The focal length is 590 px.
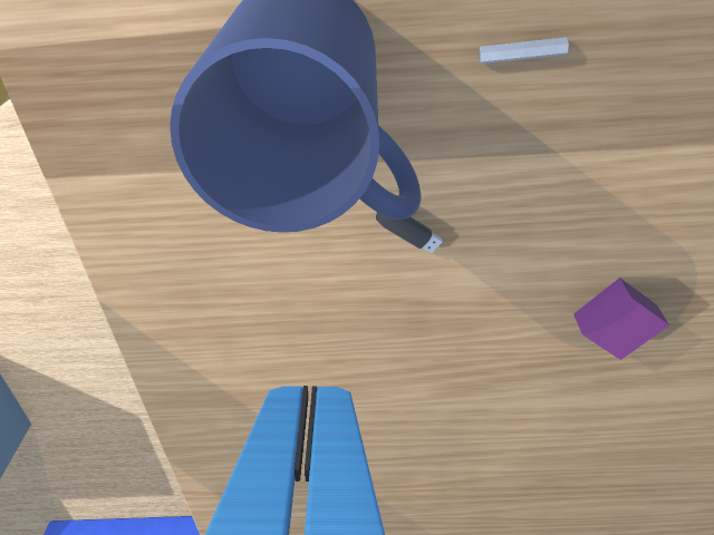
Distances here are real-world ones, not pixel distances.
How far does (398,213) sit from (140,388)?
282mm

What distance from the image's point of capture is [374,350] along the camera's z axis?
408 mm

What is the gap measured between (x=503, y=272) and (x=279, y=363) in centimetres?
16.7

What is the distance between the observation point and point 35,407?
152.4 cm

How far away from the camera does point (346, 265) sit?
365mm

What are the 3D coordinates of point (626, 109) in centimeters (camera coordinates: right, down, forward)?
(13.9, -8.1, 30.4)

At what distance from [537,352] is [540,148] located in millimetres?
154

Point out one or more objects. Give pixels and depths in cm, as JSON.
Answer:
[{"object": "block", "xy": [620, 319], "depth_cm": 36.2}, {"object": "mug", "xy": [289, 118], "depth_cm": 30.5}, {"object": "plug", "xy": [411, 232], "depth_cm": 33.8}]

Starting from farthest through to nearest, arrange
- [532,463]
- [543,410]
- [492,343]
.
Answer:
[532,463] → [543,410] → [492,343]

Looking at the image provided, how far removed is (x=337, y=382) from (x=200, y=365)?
0.098 meters

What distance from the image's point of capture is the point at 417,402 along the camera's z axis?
0.439 metres

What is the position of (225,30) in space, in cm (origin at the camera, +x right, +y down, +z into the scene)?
(-4.7, -8.5, 21.3)

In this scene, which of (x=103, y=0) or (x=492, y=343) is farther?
(x=492, y=343)

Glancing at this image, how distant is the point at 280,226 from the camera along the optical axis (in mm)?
229

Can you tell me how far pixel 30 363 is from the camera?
4.692 feet

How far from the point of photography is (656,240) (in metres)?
0.351

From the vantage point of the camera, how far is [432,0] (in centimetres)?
27.4
